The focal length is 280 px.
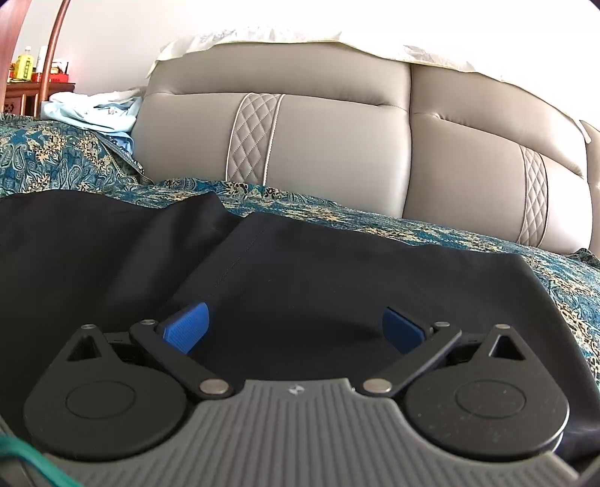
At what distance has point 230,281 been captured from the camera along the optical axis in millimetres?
169

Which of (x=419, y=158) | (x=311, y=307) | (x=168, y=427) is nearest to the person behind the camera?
(x=168, y=427)

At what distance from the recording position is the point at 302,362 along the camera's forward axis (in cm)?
13.0

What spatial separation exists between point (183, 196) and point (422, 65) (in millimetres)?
617

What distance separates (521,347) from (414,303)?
4.22 inches

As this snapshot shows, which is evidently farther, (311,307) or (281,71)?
(281,71)

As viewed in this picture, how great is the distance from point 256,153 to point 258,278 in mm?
413

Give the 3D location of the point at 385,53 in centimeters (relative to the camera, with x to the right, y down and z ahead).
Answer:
(21.4, -44.3, 53.7)

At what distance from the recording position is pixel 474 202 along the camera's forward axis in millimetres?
499

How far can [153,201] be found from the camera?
36.3cm

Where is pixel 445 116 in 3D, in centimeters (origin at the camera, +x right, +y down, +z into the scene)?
(34.6, -28.4, 53.8)

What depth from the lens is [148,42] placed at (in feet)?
2.574

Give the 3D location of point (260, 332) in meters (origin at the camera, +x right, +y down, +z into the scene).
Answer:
(-0.019, 0.050, 0.144)

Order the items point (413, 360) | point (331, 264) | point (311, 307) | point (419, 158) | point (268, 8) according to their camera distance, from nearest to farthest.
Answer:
point (413, 360), point (311, 307), point (331, 264), point (419, 158), point (268, 8)

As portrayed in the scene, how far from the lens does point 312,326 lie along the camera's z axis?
15.0 cm

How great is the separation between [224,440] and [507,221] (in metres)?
0.656

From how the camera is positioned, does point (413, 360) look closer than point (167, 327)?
Yes

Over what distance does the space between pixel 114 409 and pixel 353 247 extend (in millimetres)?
189

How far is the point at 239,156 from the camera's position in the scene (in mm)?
539

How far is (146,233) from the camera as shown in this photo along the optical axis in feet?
0.646

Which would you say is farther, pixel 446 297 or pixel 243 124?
pixel 243 124

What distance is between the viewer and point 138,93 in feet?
2.416

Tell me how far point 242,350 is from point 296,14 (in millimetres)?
875
